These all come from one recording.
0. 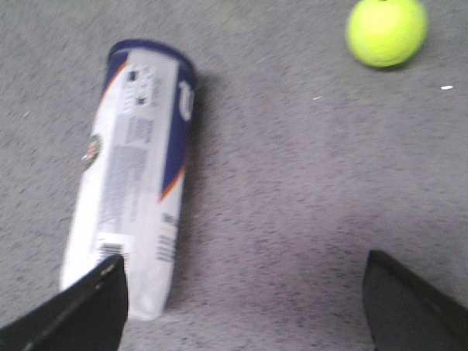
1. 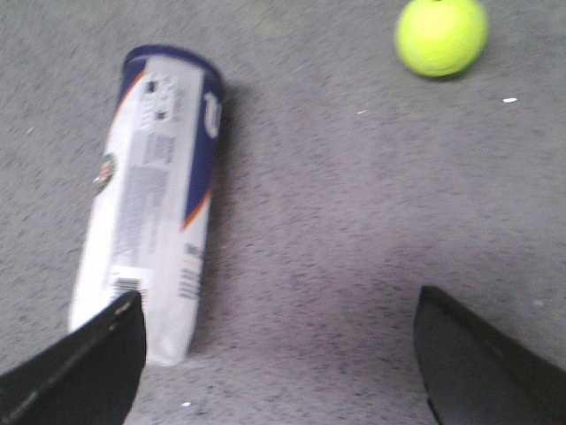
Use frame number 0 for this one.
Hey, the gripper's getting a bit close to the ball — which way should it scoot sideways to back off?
Left.
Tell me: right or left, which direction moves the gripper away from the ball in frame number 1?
Left.
